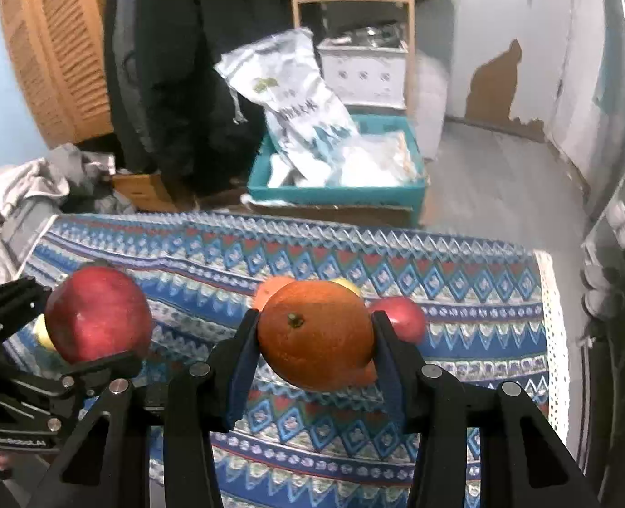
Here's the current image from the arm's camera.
The estimated depth of the spot at 204,327 from the camera is 14 inches.
From the spot at 437,47 to the spot at 204,327 it is 42 inches.
From the lens, the spot at 305,423 is about 11 inches away.
The real-world distance between the spot at 222,38 and the spot at 414,174 is approximately 20 inches.
The distance from the camera to the spot at 244,389 is 3 inches.
As the crow flies, the spot at 230,328 to the spot at 244,389 is 11 inches.
